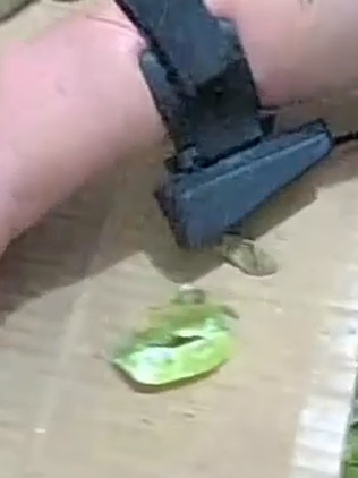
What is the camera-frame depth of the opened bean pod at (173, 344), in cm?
33.4
